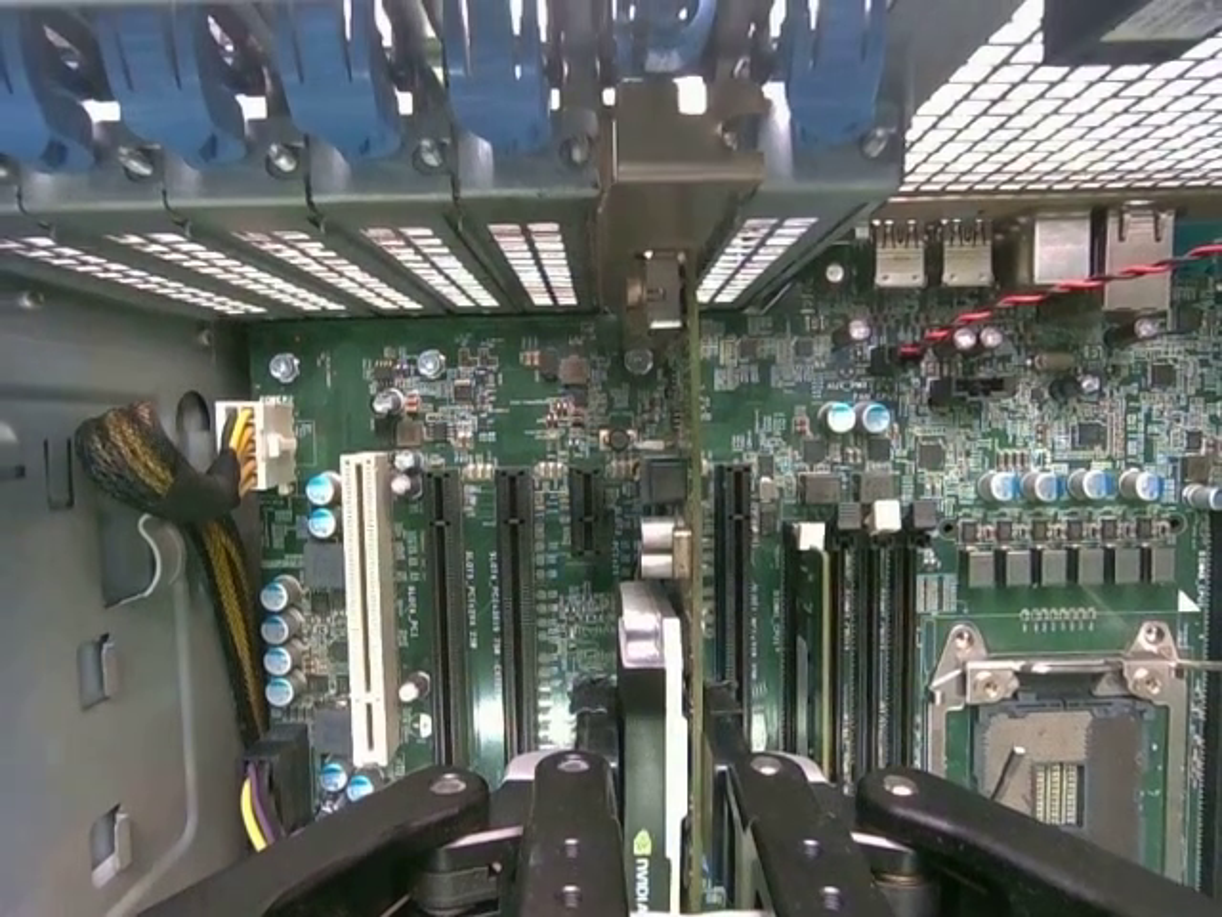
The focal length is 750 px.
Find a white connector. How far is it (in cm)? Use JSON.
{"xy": [363, 469], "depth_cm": 20.0}
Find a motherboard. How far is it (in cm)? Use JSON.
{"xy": [951, 553], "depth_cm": 21.5}
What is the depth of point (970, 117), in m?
0.130
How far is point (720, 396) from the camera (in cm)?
21.2
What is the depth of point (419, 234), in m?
0.120
